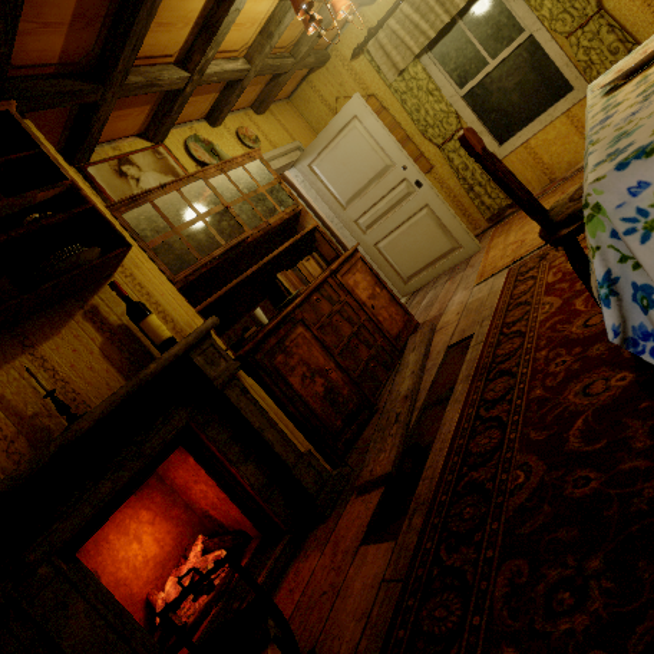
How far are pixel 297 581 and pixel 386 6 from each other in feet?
17.8

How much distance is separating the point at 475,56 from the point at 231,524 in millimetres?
5050

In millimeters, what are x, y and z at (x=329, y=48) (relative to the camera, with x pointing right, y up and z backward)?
(19, 3336, -5324)

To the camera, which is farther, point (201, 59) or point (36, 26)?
point (201, 59)

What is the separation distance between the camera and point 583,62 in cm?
436

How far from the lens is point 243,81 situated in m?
4.17

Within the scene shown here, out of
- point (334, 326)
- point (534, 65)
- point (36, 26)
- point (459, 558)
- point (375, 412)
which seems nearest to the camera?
point (459, 558)

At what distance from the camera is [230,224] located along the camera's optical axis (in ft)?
11.1

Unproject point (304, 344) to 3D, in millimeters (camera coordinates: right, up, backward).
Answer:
(-158, -117, -3131)

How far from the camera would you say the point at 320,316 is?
3486 millimetres

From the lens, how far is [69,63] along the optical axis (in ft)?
8.45

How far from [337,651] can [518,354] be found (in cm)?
163

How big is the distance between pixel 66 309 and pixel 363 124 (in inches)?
144

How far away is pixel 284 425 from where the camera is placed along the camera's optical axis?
2.84 metres

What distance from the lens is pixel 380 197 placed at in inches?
201

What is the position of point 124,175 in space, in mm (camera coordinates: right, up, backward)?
(-1639, 1222, -3559)

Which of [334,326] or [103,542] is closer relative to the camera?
[103,542]

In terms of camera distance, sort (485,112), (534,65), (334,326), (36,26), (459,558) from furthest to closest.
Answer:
(485,112) → (534,65) → (334,326) → (36,26) → (459,558)

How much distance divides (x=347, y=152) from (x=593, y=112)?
12.1ft

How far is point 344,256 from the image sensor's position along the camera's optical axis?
13.0 feet

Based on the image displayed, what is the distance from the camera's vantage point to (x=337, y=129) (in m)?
4.91

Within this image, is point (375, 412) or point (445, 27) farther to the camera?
point (445, 27)

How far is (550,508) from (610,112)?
4.02ft
